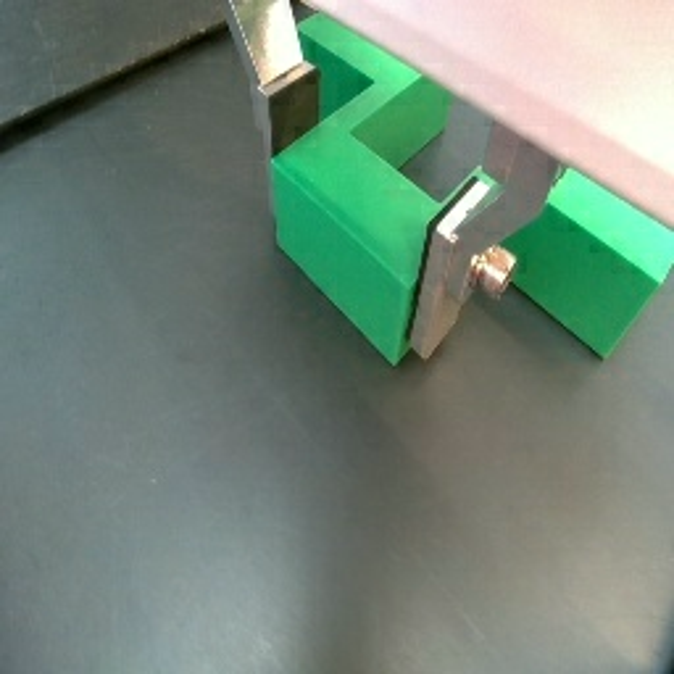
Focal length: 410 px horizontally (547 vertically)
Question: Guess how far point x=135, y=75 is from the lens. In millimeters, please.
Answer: 219

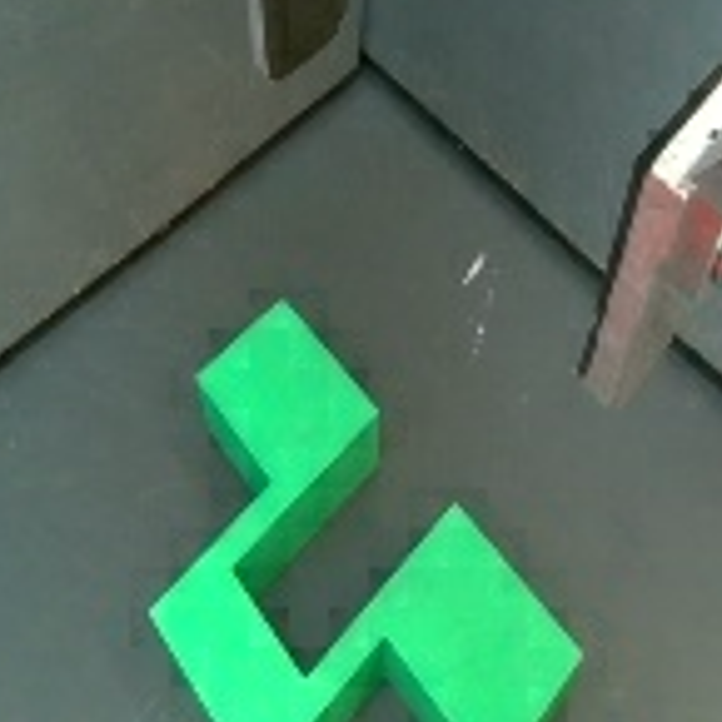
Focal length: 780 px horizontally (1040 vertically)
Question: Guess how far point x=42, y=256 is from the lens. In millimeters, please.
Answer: 356

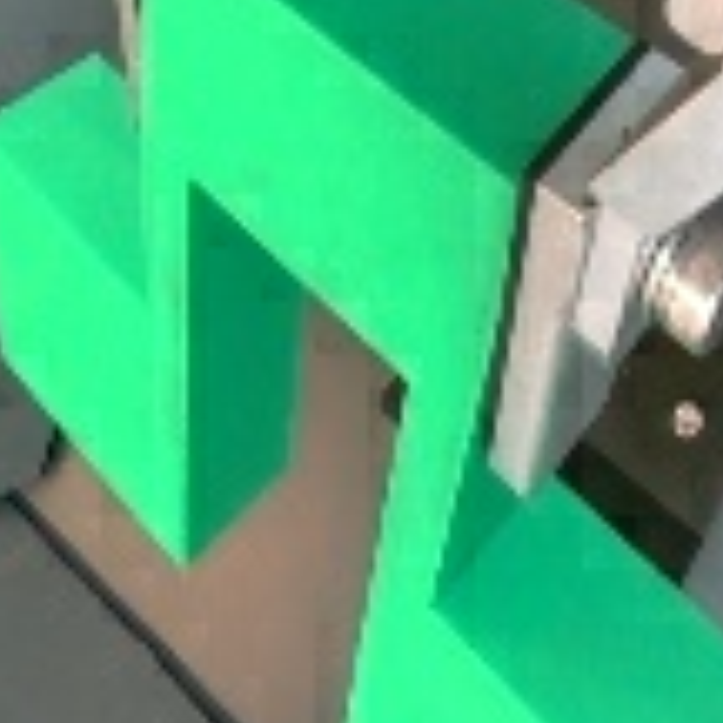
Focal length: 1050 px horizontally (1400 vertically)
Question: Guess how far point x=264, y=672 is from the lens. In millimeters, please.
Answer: 471

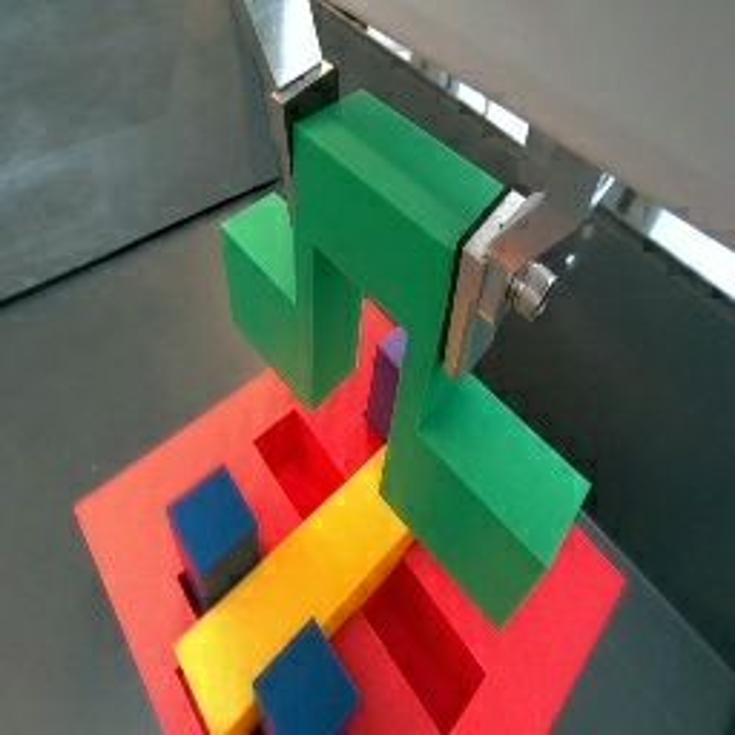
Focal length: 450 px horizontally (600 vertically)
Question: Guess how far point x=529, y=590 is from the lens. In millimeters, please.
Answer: 136

